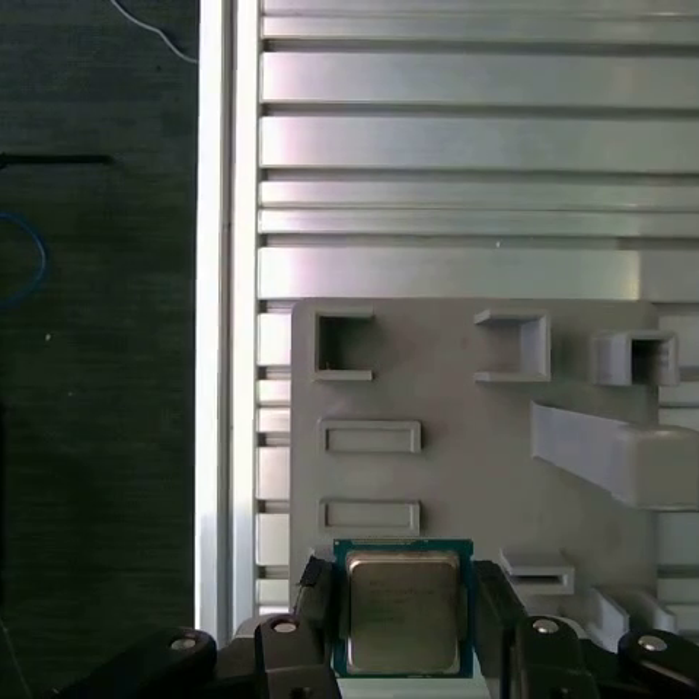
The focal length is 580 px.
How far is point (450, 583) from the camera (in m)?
0.144
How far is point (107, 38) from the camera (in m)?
1.207
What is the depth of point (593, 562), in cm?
33.9
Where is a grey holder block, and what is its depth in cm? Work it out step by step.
Location: (650, 466)
Endpoints: (611, 493), (622, 422)
Apparent span = sqrt((622 - 611)^2 + (493 - 422)^2) = 72 px
Actual span: about 2.7 cm
Distance from the camera = focal length * actual span / apparent span = 580 * 2.7 / 72 = 21.8 cm
